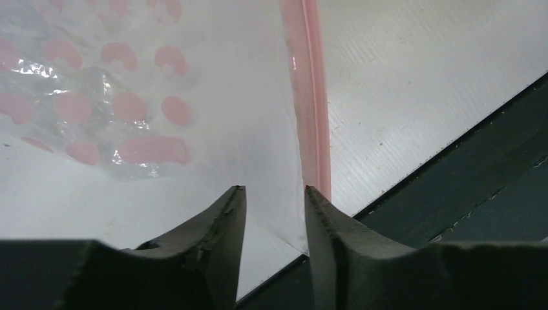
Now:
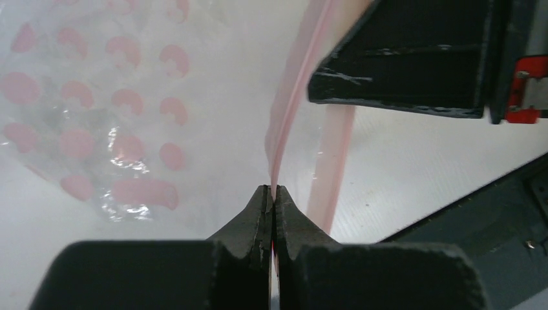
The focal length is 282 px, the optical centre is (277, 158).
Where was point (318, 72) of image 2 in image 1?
moved
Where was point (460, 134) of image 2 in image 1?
[482, 36]
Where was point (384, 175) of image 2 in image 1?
[395, 105]
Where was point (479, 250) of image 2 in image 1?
[519, 169]
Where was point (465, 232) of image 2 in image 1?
[500, 152]
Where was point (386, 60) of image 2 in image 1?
moved
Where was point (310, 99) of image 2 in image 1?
moved
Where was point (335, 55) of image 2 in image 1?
moved
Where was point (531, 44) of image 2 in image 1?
out of view
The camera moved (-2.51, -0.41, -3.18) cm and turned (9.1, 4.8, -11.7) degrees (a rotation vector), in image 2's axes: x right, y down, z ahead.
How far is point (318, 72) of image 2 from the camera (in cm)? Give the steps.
Same point in image 1: it moved, so can't triangulate
Depth by eye ≈ 13.7 cm
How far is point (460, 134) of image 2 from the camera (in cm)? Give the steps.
Same point in image 1: (482, 36)
Lens distortion: small
Corrected for the turn = (482, 36) rotated by (-9.1, -4.8, 11.7) degrees = (455, 128)
Shift in y = 128 − 134 = -6 px, too small to triangulate
Depth by eye ≈ 31.2 cm
